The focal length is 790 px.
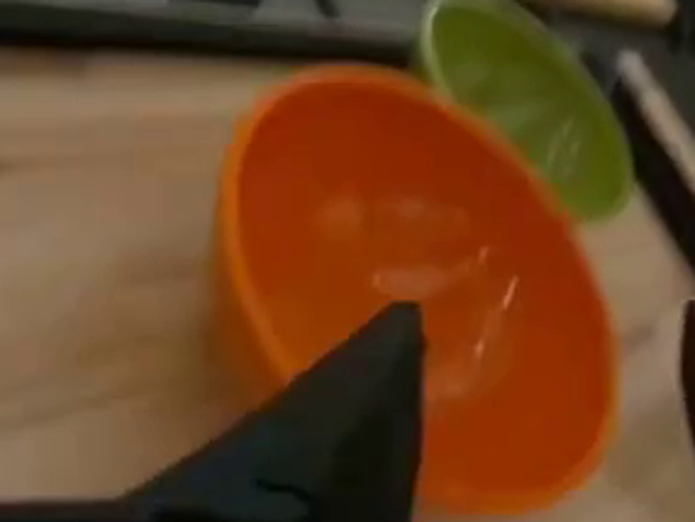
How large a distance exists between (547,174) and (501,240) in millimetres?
153

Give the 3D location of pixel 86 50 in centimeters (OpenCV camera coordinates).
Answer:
(-13.3, -11.0, 43.1)

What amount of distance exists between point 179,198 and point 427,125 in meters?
0.132

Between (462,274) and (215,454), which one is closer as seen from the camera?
(215,454)

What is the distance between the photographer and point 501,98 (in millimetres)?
581

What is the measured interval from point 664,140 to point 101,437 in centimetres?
65.4

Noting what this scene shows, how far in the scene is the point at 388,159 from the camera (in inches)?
16.74

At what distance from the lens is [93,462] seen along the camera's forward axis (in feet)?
1.094

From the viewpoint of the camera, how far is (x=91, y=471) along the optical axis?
0.331 metres

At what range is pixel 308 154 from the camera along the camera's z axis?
1.291 feet

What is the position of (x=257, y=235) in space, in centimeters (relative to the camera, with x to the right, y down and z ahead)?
(-4.0, -1.3, 38.3)

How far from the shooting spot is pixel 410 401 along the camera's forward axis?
9.3 cm

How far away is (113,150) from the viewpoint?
412mm

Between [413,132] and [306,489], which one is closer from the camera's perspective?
[306,489]

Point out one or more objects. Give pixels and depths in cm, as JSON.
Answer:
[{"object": "orange bowl", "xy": [401, 276], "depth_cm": 44.1}]

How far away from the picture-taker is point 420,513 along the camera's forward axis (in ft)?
1.330

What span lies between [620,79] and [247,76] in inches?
18.89
